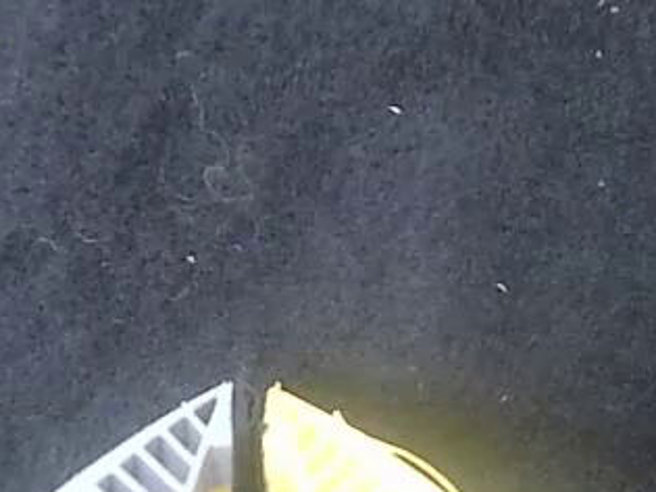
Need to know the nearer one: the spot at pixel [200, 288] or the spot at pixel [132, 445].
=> spot at pixel [132, 445]
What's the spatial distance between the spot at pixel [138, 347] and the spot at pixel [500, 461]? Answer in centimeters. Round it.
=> 5
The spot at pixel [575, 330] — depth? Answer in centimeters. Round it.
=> 13
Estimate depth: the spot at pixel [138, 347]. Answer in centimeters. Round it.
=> 14
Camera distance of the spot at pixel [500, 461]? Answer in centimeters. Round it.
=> 13
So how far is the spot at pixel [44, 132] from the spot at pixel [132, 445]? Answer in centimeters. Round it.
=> 5
